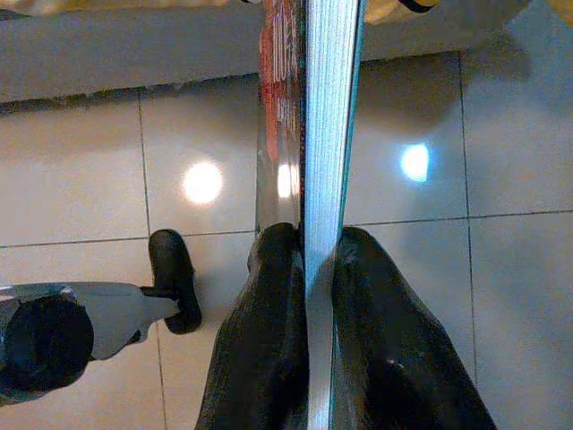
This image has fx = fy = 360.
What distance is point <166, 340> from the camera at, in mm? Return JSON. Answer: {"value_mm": 678}
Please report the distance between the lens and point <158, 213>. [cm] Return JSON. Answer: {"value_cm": 65.7}
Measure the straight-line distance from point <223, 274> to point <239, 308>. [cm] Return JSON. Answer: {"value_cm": 59.5}
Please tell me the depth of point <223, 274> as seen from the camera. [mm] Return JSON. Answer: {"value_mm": 647}
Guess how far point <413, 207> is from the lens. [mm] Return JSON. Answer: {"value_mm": 621}
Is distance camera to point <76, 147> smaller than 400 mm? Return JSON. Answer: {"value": false}
